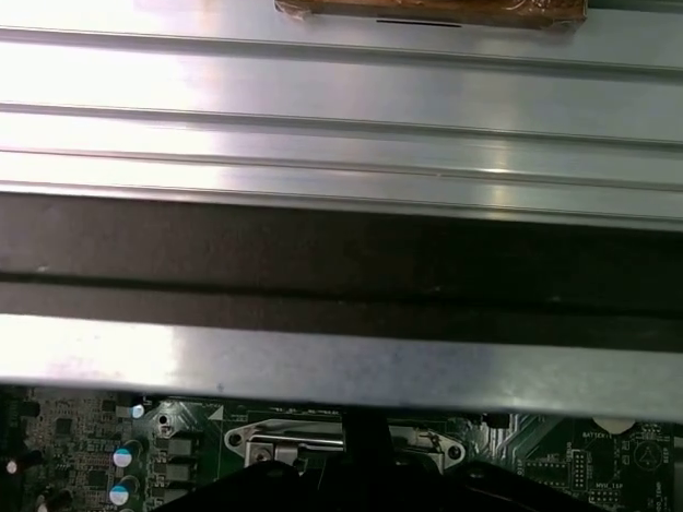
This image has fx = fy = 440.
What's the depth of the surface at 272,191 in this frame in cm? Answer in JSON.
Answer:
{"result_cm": 22.3}
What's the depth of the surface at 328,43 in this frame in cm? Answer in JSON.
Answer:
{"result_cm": 22.5}
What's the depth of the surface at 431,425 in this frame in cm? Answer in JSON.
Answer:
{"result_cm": 18.5}
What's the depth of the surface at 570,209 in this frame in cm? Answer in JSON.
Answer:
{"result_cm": 22.4}
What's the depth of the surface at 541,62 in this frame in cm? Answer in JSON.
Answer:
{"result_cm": 22.6}
